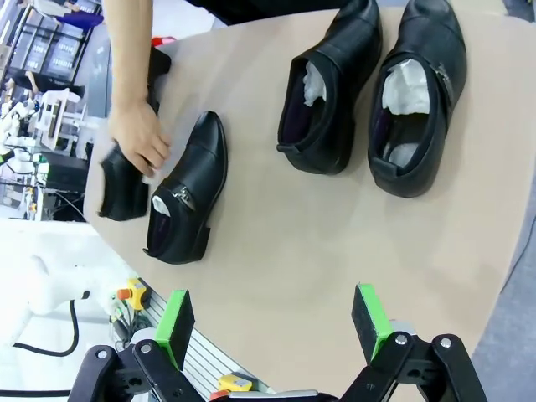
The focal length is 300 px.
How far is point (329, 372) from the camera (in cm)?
36.8
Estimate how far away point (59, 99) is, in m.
2.819
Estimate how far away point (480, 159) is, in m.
0.274
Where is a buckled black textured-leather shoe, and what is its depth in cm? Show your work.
Pixel: (182, 201)
Edge pixels: (167, 262), (210, 111)
Apparent size = sqrt((210 - 167)^2 + (262 - 111)^2) = 157 px
Actual size ≈ 27.5 cm
Depth = focal length * actual size / apparent size = 300 * 27.5 / 157 = 52.5 cm
